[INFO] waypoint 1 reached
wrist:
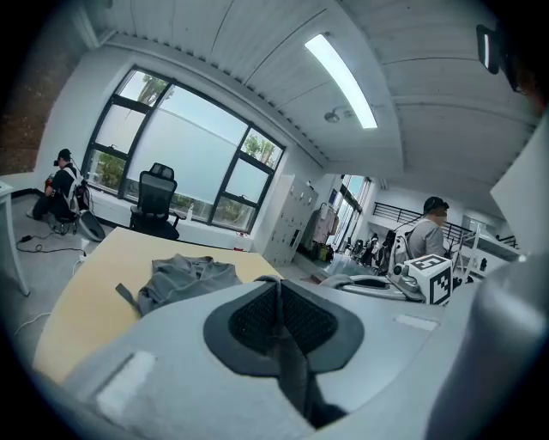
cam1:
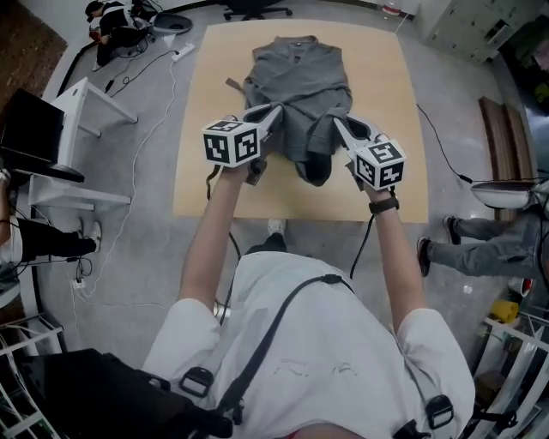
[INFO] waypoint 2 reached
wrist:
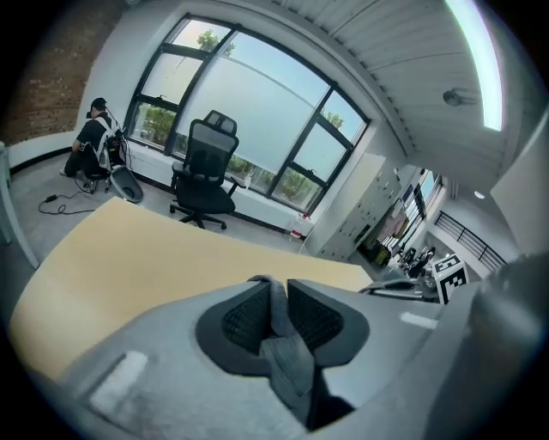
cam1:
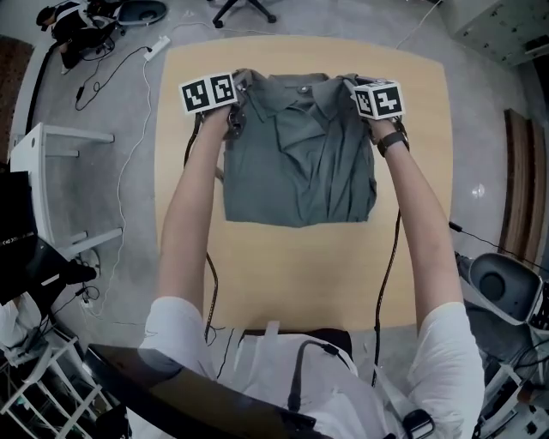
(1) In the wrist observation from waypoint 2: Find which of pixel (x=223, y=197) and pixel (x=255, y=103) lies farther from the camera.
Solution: pixel (x=255, y=103)
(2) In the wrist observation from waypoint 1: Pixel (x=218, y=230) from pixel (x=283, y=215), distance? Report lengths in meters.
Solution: 1.25
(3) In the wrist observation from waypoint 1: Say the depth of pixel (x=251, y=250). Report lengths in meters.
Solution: 2.57
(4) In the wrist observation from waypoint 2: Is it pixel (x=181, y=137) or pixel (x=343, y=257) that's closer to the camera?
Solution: pixel (x=181, y=137)
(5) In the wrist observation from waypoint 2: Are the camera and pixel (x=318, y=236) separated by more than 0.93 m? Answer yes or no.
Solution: yes
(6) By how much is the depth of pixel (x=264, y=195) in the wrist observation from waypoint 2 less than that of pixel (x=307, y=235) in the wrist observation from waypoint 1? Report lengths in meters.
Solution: 1.24
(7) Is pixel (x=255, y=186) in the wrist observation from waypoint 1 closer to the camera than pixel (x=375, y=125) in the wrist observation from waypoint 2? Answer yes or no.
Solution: no
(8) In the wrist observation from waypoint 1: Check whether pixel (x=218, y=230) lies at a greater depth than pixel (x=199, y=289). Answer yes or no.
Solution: yes
